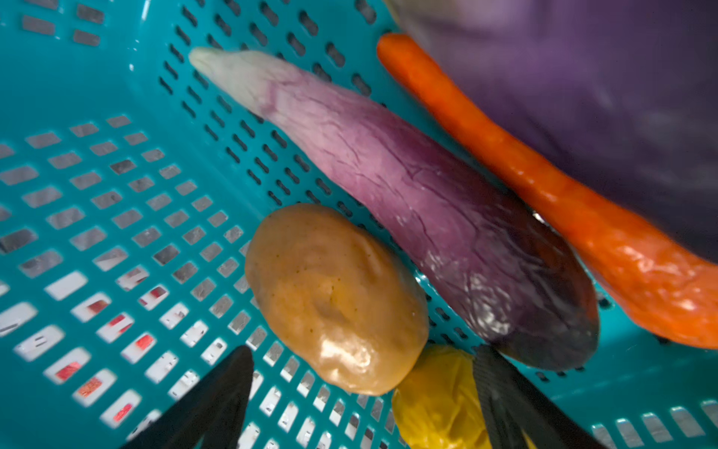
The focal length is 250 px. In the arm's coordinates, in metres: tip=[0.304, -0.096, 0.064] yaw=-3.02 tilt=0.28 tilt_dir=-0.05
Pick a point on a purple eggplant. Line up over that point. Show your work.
Purple eggplant: pixel (408, 186)
Where the gripper would land: (360, 359)
Offset right in the picture ~ 0.011 m
Offset up in the picture ~ 0.060 m
Picture right, in the arm's axes = (cos(yaw), sin(yaw)) = (cos(-3.02), sin(-3.02)) = (-0.993, -0.121)
Picture up, in the arm's axes = (-sin(yaw), cos(yaw)) = (0.121, -0.993)
Move = offset right * picture right + offset up * picture up = 0.011 * (-0.993, -0.121) + 0.060 * (0.121, -0.993) = (-0.004, -0.061) m
Goal = tip + move = (0.304, -0.096) + (-0.004, -0.061) = (0.300, -0.157) m
Distance to move = sqrt((-0.004)**2 + (-0.061)**2) = 0.061 m
Already lined up (within 0.02 m)? 0.061 >= 0.02, so no
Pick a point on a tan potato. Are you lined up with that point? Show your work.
Tan potato: pixel (334, 299)
Where the gripper would land: (360, 359)
Offset right in the picture ~ -0.012 m
Offset up in the picture ~ 0.021 m
Picture right, in the arm's axes = (cos(yaw), sin(yaw)) = (cos(-3.02), sin(-3.02)) = (-0.993, -0.121)
Picture up, in the arm's axes = (-sin(yaw), cos(yaw)) = (0.121, -0.993)
Move = offset right * picture right + offset up * picture up = -0.012 * (-0.993, -0.121) + 0.021 * (0.121, -0.993) = (0.014, -0.019) m
Goal = tip + move = (0.304, -0.096) + (0.014, -0.019) = (0.318, -0.115) m
Distance to move = sqrt(0.014**2 + (-0.019)**2) = 0.024 m
Lined up (within 0.02 m)? 0.024 >= 0.02, so no
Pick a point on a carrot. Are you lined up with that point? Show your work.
Carrot: pixel (544, 186)
Where the gripper would land: (360, 359)
Offset right in the picture ~ 0.051 m
Offset up in the picture ~ 0.061 m
Picture right, in the arm's axes = (cos(yaw), sin(yaw)) = (cos(-3.02), sin(-3.02)) = (-0.993, -0.121)
Picture up, in the arm's axes = (-sin(yaw), cos(yaw)) = (0.121, -0.993)
Move = offset right * picture right + offset up * picture up = 0.051 * (-0.993, -0.121) + 0.061 * (0.121, -0.993) = (-0.043, -0.067) m
Goal = tip + move = (0.304, -0.096) + (-0.043, -0.067) = (0.261, -0.163) m
Distance to move = sqrt((-0.043)**2 + (-0.067)**2) = 0.080 m
Lined up (within 0.02 m)? 0.080 >= 0.02, so no
